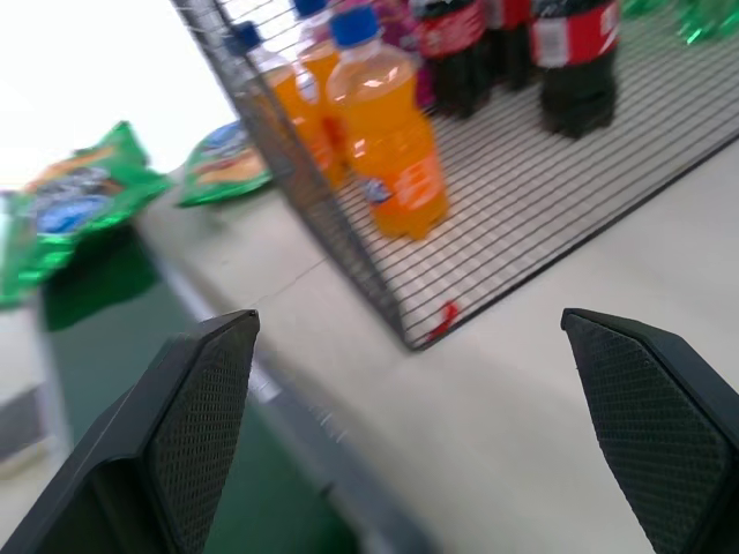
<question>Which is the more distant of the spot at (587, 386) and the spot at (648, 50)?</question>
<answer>the spot at (648, 50)</answer>
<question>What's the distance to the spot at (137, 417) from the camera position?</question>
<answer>6.1 centimeters</answer>
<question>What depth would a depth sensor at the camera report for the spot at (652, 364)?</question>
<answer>7.1 centimeters</answer>
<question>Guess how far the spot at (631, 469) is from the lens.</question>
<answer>7.9 centimeters</answer>
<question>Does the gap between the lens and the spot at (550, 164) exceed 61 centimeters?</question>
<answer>no</answer>
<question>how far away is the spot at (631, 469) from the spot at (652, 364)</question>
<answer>2.1 centimeters</answer>
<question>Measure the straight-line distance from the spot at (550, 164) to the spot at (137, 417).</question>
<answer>35.8 centimeters</answer>
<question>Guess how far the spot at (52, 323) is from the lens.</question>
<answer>30.8 centimeters</answer>
